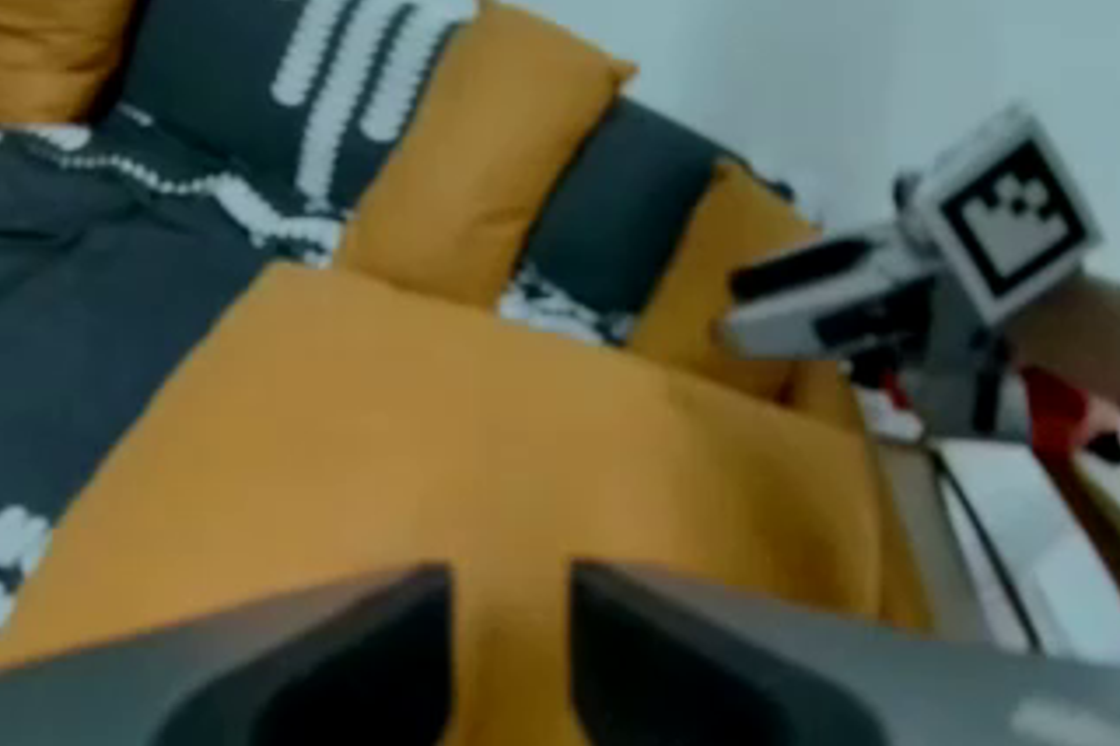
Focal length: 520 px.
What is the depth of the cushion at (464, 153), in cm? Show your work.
Actual span: about 15.1 cm
Edge pixels: (411, 124), (543, 197)
Span in pixels = sqrt((543 - 411)^2 + (197 - 124)^2) = 151 px
Distance from the camera = focal length * actual span / span in pixels = 520 * 15.1 / 151 = 52.0 cm
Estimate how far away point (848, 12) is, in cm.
51.0
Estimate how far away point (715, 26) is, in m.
0.56
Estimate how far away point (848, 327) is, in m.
0.24
